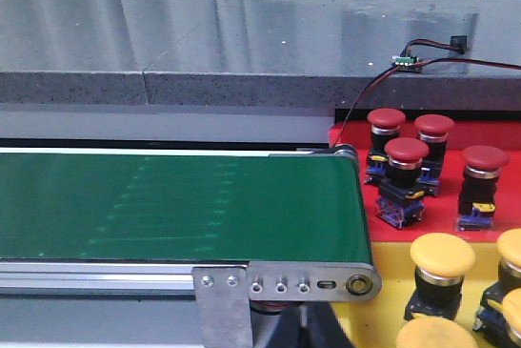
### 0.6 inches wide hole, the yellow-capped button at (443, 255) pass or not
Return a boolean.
false

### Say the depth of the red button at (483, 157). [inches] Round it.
16

